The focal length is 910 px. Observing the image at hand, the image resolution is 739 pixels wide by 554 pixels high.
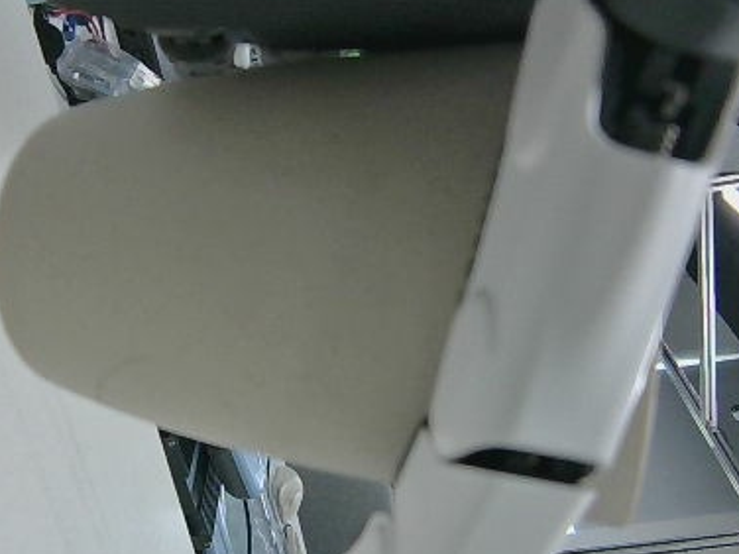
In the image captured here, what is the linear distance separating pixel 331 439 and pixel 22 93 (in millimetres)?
394

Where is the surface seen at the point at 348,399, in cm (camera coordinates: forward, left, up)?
(10.8, 0.2, -1.5)

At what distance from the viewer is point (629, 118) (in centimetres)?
7.5

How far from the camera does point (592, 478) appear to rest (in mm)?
92

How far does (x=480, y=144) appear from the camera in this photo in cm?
10.3

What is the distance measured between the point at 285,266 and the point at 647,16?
0.05 meters

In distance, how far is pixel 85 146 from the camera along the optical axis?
127 mm

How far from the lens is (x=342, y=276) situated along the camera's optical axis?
107 millimetres

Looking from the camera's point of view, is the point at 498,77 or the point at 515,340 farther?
the point at 498,77

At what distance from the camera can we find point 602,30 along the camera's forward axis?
0.07m

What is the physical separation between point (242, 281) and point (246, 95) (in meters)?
0.03

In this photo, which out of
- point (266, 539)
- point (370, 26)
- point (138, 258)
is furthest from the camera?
point (266, 539)

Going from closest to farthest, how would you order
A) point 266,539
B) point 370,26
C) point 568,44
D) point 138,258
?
1. point 568,44
2. point 370,26
3. point 138,258
4. point 266,539

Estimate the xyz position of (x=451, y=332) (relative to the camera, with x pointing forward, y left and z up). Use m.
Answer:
(0.103, -0.009, -0.006)

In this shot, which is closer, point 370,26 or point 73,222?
point 370,26

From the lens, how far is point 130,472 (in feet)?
1.72

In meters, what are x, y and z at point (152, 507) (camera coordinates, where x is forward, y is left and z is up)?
(0.549, 0.133, -0.142)

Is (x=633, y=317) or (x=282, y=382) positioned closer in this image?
(x=633, y=317)

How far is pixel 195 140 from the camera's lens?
0.12 meters

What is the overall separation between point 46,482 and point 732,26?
1.313 feet

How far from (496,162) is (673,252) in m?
0.03

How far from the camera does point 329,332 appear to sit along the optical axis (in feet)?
0.35

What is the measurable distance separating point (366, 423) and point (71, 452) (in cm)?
37.6
